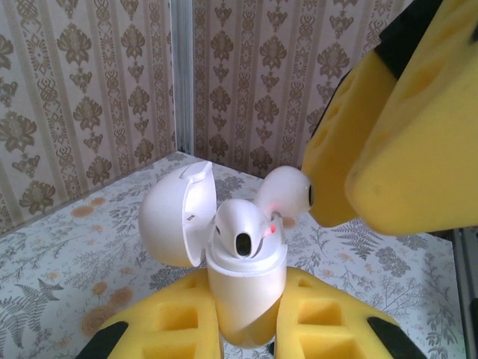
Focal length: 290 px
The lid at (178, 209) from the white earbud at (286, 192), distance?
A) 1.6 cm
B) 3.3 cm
B) 3.3 cm
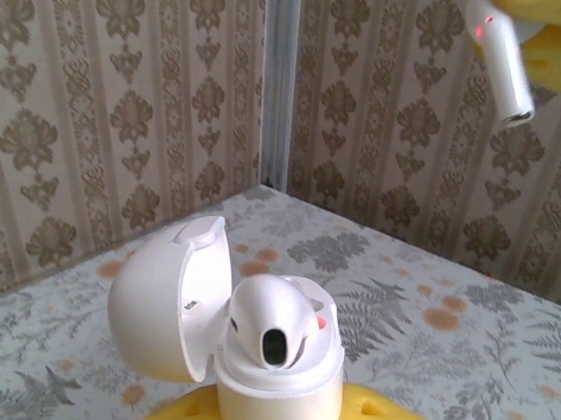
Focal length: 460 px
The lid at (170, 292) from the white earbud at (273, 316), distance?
1.5 cm
